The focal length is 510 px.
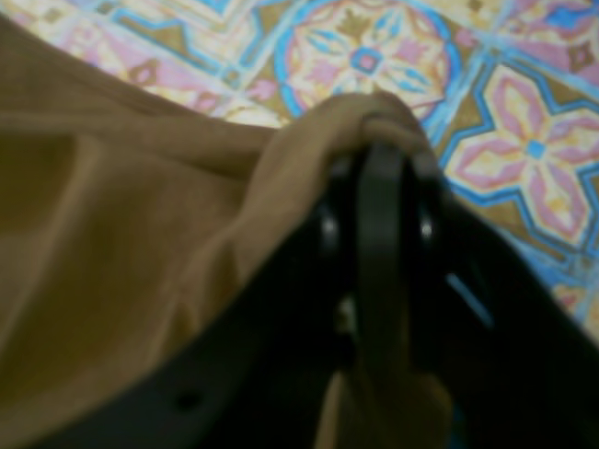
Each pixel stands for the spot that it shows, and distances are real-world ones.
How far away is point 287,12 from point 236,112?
0.197ft

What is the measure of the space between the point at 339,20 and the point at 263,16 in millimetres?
37

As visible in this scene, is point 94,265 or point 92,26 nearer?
point 94,265

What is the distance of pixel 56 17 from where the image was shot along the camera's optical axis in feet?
0.865

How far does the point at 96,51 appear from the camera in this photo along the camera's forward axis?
25.5 cm

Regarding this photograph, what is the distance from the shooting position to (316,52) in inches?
9.53

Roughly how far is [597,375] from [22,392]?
17.6 cm

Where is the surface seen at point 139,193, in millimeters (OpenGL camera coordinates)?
(-54, 11, -190)

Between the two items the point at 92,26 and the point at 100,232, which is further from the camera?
the point at 92,26

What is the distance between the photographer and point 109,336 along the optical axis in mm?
182

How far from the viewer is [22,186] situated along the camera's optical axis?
20.1cm

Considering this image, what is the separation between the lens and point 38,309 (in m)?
0.181

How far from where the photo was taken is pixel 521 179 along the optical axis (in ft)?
0.685

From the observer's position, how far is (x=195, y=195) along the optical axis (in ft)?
0.624

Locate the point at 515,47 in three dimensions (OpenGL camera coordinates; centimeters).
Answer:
(10.5, 8.7, -23.1)

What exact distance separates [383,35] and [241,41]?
6.8cm

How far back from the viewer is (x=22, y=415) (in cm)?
17.6

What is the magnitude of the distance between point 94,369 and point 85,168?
69mm

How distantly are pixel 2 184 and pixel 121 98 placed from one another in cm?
5.2

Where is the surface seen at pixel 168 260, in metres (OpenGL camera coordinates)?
(-0.043, -0.013, -0.185)
